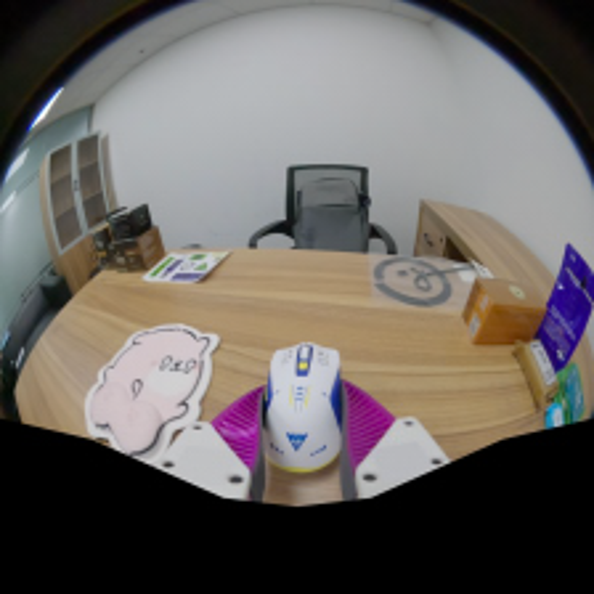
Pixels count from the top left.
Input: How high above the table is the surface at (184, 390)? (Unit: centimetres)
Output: 0.0
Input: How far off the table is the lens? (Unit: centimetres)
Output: 22.3
